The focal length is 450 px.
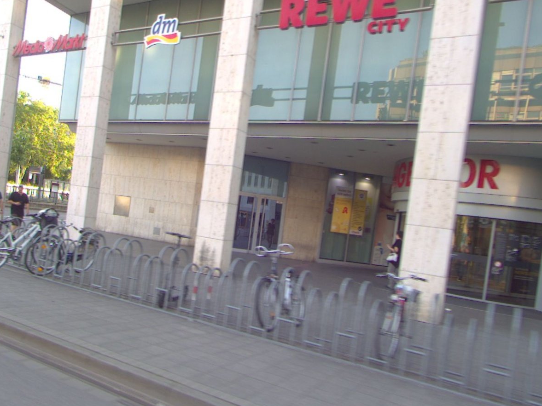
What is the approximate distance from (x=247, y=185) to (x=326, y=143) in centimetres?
582

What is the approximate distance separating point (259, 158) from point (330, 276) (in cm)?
703

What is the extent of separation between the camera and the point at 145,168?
805 inches

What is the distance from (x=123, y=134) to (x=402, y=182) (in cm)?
1096

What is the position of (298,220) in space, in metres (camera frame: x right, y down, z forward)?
(1.17, 0.77, 20.55)

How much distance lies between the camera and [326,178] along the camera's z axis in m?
20.9

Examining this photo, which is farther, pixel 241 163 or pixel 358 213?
pixel 358 213

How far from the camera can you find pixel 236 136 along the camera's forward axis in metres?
11.5

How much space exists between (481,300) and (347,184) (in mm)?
10924

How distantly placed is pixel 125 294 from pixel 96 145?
7505 millimetres

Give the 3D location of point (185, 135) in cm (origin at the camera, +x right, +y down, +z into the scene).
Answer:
(-321, -242, 1686)

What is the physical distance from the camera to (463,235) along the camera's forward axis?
2876 centimetres

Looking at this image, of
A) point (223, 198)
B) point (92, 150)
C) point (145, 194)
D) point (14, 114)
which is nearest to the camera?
point (223, 198)

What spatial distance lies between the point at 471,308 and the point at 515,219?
10.7 ft

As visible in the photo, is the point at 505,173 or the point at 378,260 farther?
the point at 378,260

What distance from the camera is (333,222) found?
2103cm

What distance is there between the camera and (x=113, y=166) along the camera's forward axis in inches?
831

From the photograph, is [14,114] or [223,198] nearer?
[223,198]

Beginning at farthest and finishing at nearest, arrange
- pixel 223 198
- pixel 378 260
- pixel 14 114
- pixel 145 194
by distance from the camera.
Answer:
pixel 378 260 > pixel 145 194 > pixel 14 114 > pixel 223 198

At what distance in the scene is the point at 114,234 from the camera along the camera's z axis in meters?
20.6

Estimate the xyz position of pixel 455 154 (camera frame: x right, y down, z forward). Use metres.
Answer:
(3.54, -0.89, 9.35)

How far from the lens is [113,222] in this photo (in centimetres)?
2092

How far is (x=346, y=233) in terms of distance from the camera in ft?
69.6
